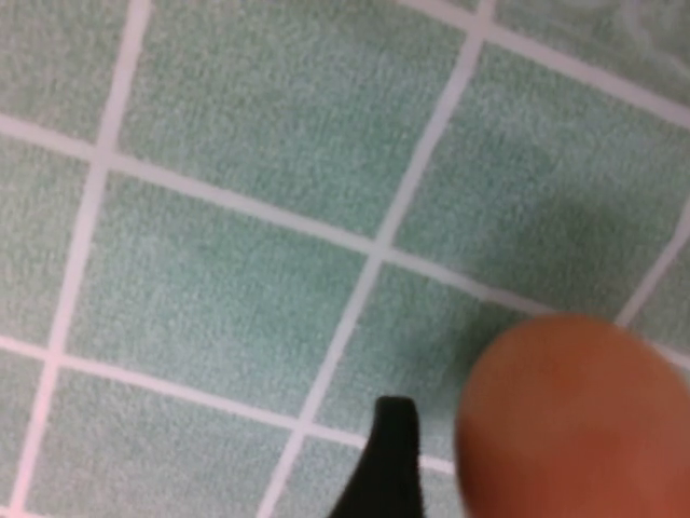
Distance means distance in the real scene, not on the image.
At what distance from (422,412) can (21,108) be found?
0.298 feet

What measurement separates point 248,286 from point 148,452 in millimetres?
43

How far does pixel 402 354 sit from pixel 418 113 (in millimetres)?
47

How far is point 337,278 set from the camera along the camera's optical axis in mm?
118

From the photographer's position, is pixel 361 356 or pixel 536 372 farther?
pixel 361 356

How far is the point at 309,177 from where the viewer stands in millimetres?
109

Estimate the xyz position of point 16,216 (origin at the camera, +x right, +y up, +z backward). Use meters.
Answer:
(-0.053, 0.008, -0.108)

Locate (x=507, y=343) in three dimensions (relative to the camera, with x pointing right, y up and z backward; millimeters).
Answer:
(28, -13, -107)

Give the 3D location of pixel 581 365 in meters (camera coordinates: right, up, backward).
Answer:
(0.037, -0.015, -0.098)

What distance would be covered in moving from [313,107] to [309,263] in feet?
0.091

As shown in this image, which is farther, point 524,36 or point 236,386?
point 236,386

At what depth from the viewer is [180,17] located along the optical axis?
0.317 feet

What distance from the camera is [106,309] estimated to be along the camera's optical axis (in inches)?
4.59

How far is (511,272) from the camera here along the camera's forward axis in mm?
120

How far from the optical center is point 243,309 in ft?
0.390

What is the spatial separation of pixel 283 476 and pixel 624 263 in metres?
0.080

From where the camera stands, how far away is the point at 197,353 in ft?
0.401

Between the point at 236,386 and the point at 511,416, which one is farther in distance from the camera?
the point at 236,386

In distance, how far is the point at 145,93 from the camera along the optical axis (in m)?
0.101

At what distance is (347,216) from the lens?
112mm
